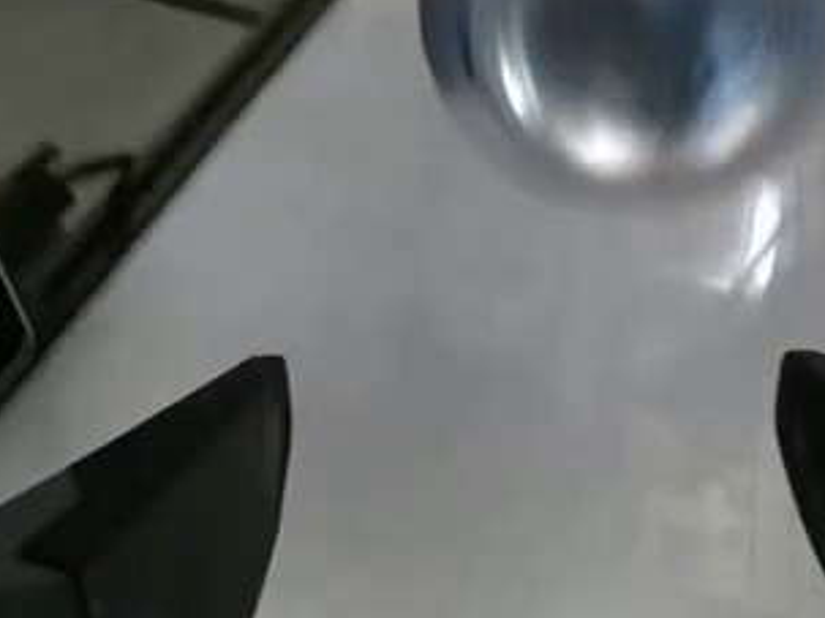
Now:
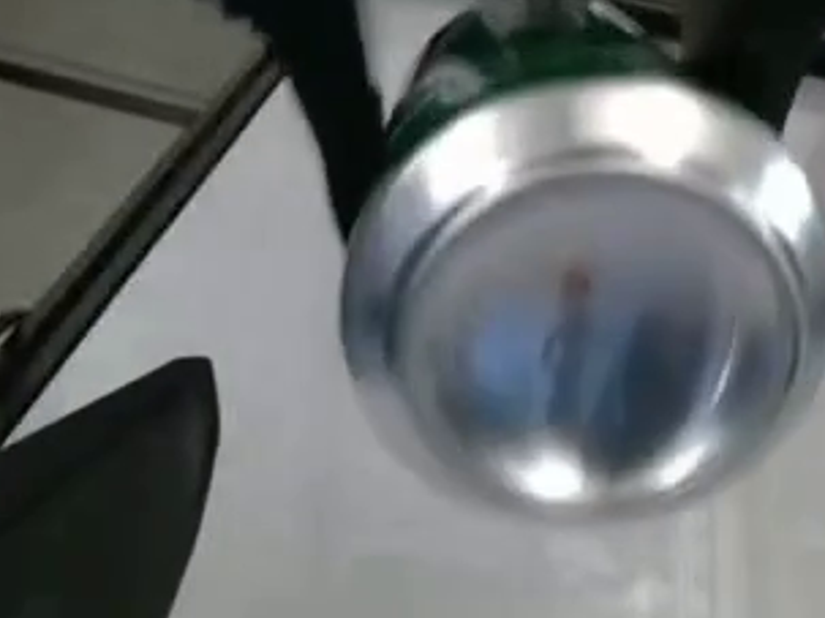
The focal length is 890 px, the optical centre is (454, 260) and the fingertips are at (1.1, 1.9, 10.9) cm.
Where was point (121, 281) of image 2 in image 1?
[211, 143]
